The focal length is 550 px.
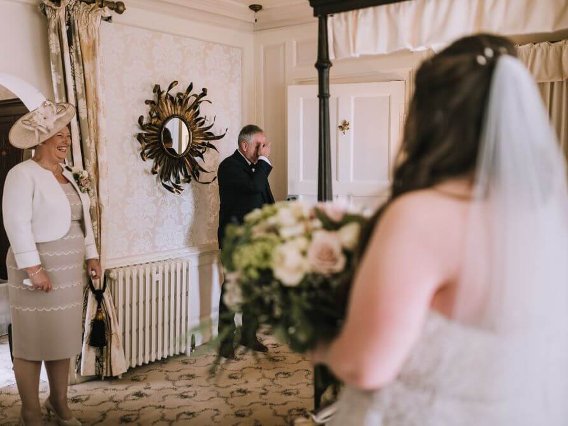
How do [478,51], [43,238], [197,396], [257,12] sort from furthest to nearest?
[257,12], [197,396], [43,238], [478,51]

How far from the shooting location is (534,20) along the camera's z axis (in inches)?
83.1

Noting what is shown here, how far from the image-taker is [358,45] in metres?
2.47

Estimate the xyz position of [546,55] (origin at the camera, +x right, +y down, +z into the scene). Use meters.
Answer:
(1.77, -1.06, 3.74)

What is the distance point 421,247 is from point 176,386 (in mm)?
3051

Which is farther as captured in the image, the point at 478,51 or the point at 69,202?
the point at 69,202

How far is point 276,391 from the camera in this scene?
3.59 m

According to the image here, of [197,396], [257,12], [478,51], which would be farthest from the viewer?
[257,12]

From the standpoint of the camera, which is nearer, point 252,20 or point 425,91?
point 425,91

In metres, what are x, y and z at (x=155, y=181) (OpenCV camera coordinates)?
(-0.97, -0.24, 4.17)

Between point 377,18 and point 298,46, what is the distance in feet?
8.10

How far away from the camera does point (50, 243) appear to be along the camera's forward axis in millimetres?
2919

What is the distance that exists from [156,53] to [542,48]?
274cm

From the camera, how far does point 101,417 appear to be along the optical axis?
10.5 feet

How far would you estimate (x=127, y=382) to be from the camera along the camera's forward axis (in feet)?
12.3

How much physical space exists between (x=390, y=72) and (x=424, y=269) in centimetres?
359

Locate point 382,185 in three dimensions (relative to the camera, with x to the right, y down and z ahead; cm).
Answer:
(78, -22, 438)

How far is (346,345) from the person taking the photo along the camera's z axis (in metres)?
1.10

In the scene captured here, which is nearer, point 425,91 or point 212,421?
point 425,91

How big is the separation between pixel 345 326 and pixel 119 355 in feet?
9.66

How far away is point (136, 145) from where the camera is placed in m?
4.02

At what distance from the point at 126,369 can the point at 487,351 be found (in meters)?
3.13

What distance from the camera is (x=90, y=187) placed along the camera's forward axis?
3.31 m
